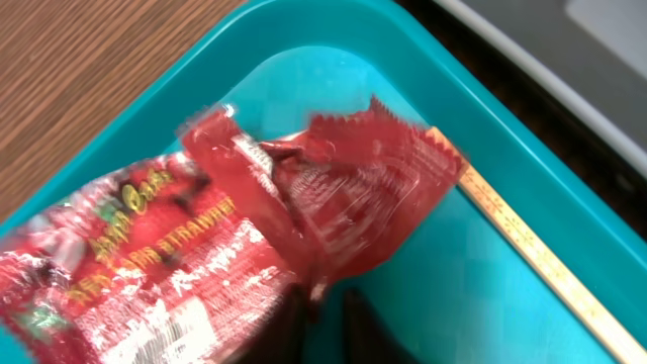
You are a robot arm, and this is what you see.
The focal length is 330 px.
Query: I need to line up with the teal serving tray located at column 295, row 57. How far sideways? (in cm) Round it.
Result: It's 1 cm left.
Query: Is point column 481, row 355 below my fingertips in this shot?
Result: Yes.
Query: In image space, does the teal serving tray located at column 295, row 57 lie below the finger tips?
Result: No.
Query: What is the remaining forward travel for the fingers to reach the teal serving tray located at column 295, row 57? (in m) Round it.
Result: The teal serving tray located at column 295, row 57 is 0.06 m ahead.
